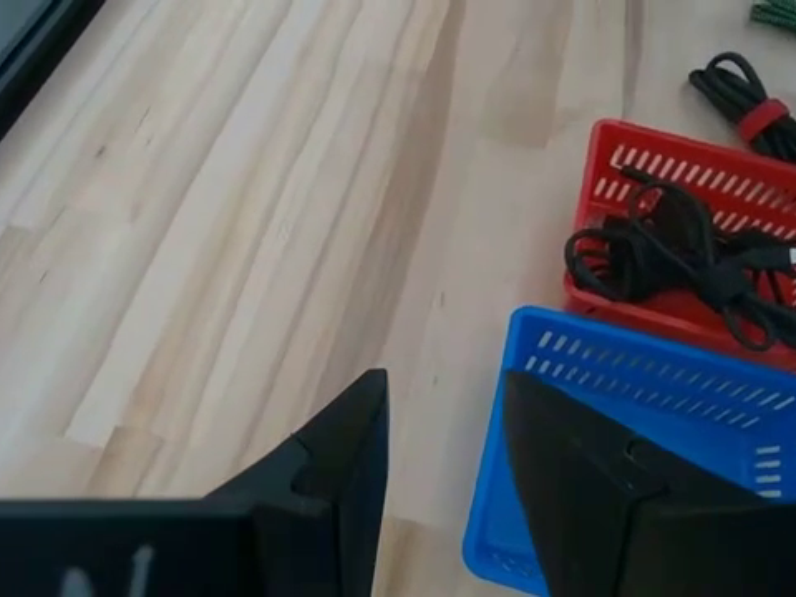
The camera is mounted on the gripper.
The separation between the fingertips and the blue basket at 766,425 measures 229 mm.
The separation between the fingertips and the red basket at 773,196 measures 275 mm.
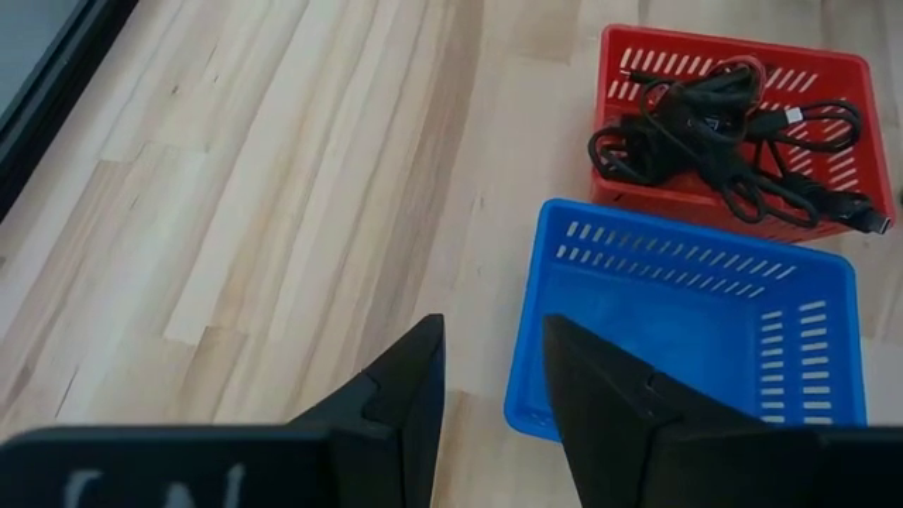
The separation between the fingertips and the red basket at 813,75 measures 291 mm.
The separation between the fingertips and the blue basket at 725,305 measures 219 mm.
